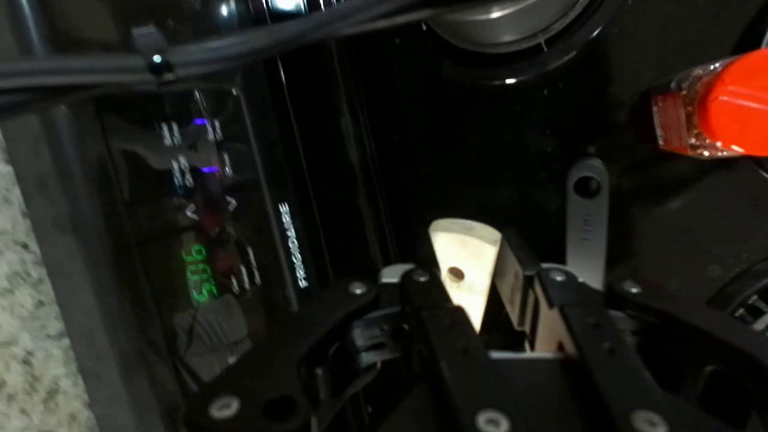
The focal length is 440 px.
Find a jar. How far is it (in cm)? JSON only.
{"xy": [735, 105], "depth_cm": 23.6}
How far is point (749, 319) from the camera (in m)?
0.375
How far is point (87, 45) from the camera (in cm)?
23.4
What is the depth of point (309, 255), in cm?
34.0
